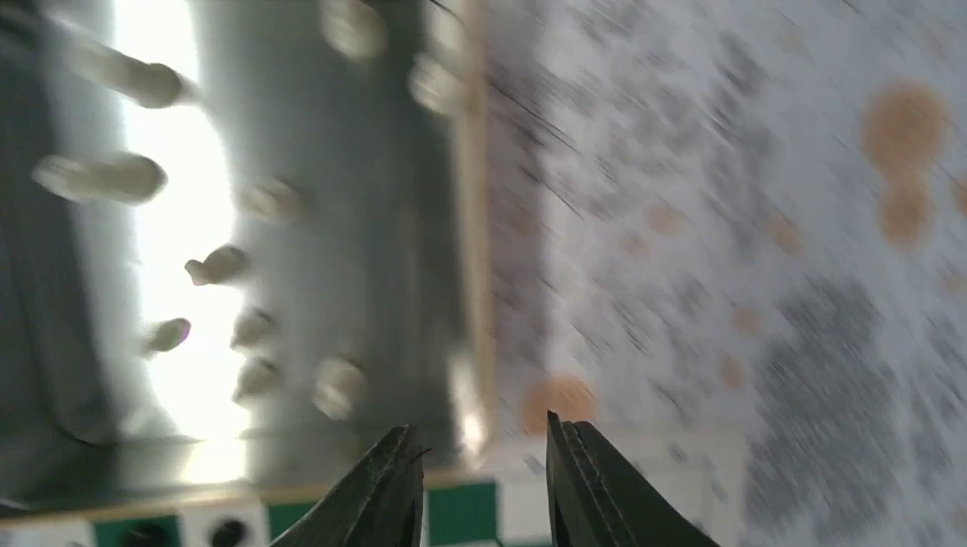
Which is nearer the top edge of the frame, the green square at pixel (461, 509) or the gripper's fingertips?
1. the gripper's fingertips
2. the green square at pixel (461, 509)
1
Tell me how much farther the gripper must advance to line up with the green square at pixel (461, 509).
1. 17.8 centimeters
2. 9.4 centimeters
2
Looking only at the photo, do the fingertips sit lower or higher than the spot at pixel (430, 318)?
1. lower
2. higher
1
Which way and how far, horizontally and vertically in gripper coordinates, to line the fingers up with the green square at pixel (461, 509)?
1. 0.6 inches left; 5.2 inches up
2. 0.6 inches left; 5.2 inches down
2
